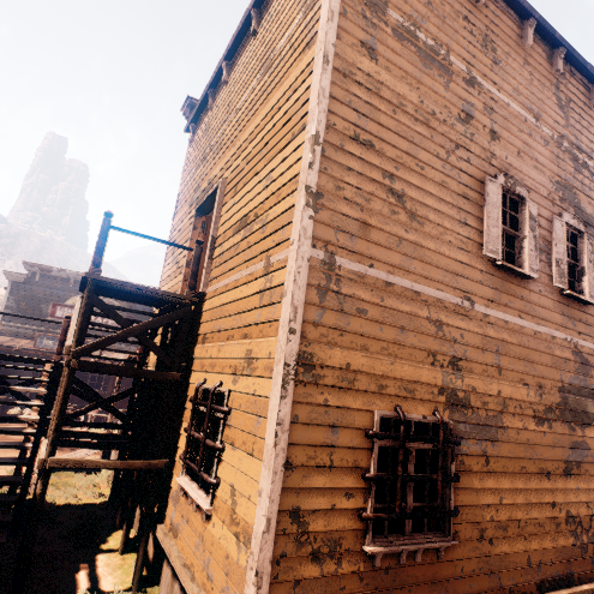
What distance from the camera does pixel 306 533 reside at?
392 cm

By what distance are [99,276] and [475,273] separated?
5956mm

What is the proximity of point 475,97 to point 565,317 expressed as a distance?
13.8ft

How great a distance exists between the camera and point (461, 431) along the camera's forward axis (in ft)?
17.6

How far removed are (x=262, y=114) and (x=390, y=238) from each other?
323 cm

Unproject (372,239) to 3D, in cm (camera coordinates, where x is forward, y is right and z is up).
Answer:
(497, 95, 73)

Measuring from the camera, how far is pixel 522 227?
6.92 m

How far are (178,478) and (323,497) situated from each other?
2857 mm

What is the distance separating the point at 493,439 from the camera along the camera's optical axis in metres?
5.69

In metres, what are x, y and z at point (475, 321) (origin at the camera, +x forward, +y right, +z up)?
(5.88, 2.65, -0.36)

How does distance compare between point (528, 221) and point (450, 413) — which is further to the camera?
point (528, 221)

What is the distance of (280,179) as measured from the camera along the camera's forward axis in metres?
5.26

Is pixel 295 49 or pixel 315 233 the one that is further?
pixel 295 49

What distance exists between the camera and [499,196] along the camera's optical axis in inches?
258

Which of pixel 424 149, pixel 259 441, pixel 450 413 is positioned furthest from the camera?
pixel 424 149

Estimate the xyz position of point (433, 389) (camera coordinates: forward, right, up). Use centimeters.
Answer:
(520, 181, -123)

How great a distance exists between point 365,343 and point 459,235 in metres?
2.53

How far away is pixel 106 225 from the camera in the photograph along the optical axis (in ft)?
20.9

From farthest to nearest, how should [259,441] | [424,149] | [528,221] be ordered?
[528,221], [424,149], [259,441]

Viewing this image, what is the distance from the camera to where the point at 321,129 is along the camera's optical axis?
15.6 feet

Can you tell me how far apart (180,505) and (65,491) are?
6091mm

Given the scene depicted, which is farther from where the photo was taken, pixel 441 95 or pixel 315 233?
pixel 441 95

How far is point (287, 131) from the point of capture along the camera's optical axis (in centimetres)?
539
